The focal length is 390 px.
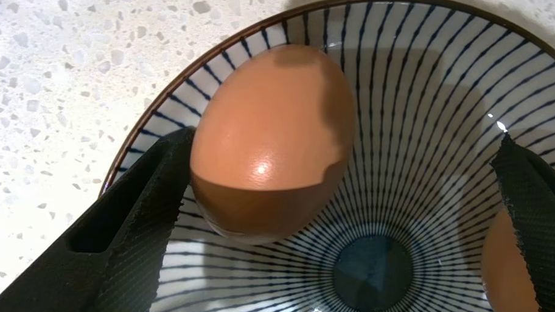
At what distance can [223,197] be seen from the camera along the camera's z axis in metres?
0.103

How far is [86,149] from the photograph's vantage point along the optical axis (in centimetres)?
14.3

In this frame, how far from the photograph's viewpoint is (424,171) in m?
0.144

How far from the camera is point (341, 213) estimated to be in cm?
14.7

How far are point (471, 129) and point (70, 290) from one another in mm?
131

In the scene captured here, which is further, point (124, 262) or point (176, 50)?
point (176, 50)

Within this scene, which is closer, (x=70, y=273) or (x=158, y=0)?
(x=70, y=273)

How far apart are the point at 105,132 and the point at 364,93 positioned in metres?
0.092

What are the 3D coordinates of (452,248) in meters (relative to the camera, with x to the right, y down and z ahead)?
(0.068, 0.036, 0.146)

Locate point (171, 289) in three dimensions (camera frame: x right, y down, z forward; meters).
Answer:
(-0.037, 0.047, 0.140)

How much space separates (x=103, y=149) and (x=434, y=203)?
122mm

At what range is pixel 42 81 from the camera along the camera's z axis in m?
0.141

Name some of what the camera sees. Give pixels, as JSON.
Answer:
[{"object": "egg", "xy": [271, 140]}, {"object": "striped plate", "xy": [441, 56]}]

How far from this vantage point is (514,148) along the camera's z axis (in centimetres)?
10.4

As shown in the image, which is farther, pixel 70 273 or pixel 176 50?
pixel 176 50

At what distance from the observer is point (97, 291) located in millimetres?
70

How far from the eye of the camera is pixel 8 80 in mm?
141

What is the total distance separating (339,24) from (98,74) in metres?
0.084
